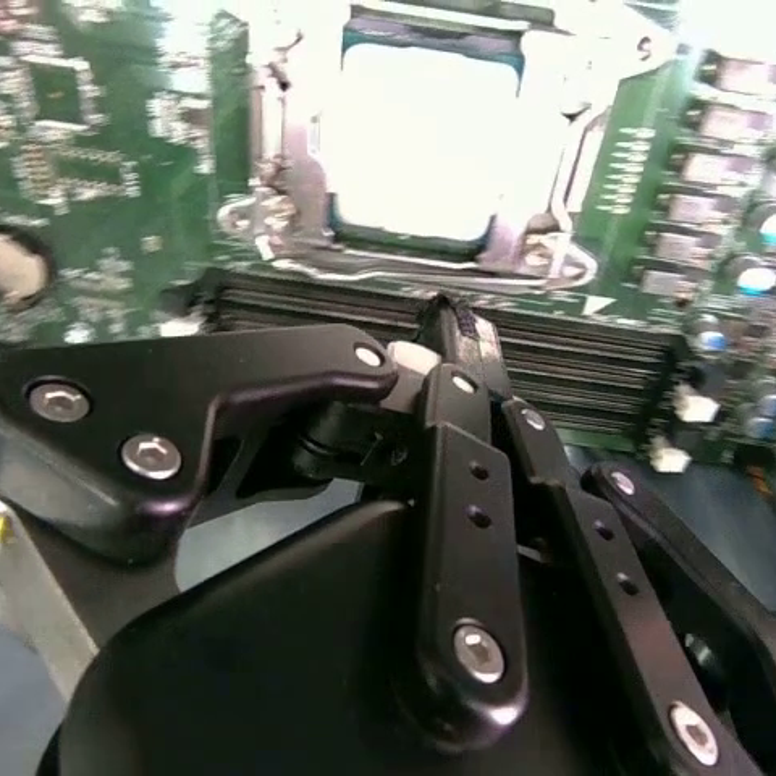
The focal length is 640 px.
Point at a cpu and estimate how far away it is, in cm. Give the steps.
Location: (413, 138)
Endpoints: (324, 126), (511, 157)
Apparent span = √((511 − 324)² + (157 − 126)²) = 190 px
Real span ≈ 4.6 cm
Distance from the camera = focal length × real span ÷ apparent span = 640 × 4.6 ÷ 190 = 15.5 cm
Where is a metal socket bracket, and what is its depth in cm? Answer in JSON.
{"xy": [275, 210], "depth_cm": 16.9}
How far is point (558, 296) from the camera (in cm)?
18.4
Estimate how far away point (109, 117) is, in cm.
16.3
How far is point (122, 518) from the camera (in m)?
0.068
